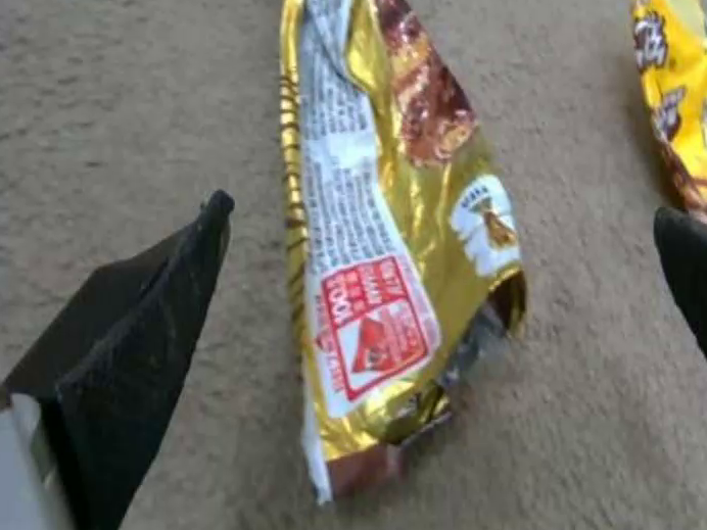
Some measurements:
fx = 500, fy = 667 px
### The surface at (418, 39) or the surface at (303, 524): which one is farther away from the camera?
surface at (418, 39)

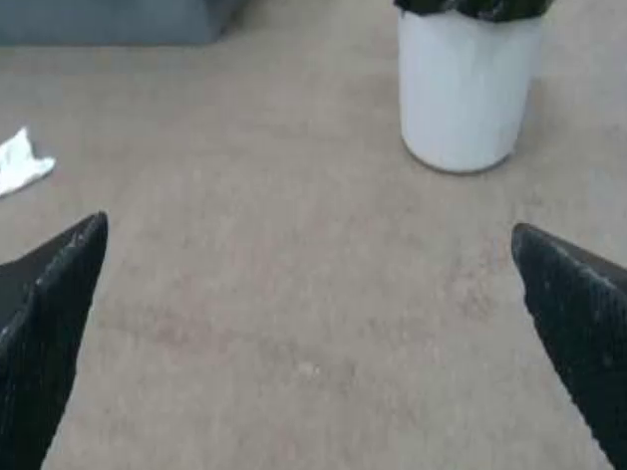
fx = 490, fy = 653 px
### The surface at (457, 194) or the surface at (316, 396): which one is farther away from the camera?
surface at (457, 194)

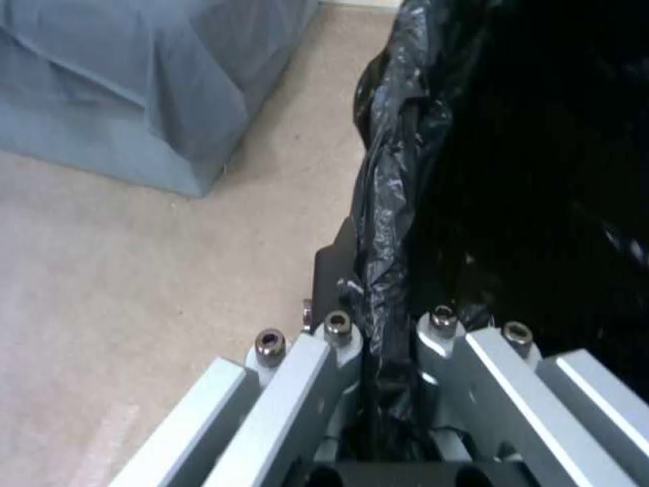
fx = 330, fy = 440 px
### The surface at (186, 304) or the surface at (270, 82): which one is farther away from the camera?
surface at (270, 82)

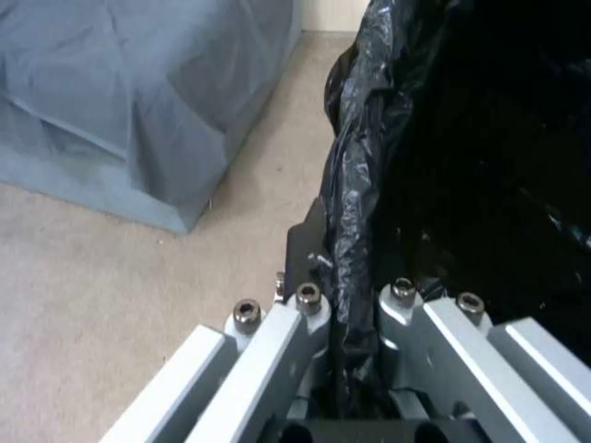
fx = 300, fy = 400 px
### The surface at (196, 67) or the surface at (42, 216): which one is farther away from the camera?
surface at (42, 216)

